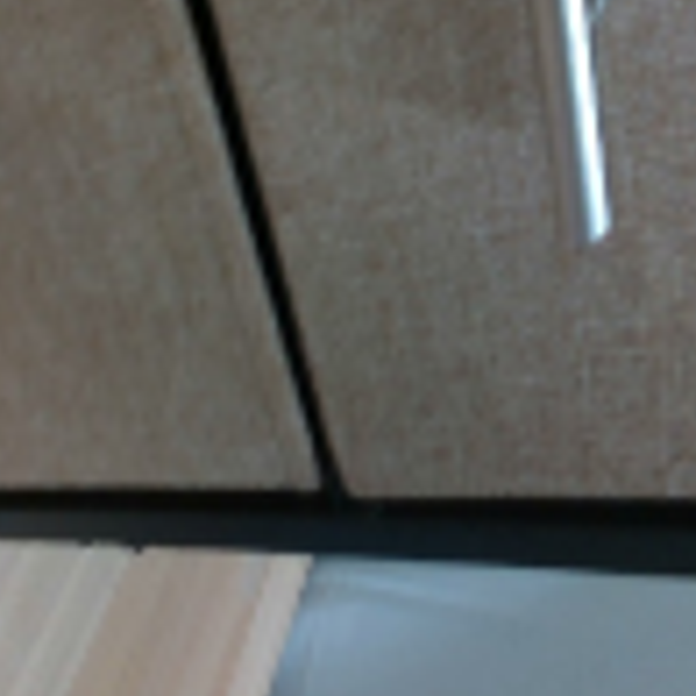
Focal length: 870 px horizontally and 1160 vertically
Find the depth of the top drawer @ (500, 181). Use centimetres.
23.2 cm.

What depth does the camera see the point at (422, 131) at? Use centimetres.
23.2 cm.

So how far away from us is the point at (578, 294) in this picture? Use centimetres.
24.0 cm.

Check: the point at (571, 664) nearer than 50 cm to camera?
No.

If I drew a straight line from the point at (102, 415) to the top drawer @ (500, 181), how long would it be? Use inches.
7.1 in.

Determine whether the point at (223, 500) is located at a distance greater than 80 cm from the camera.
No.

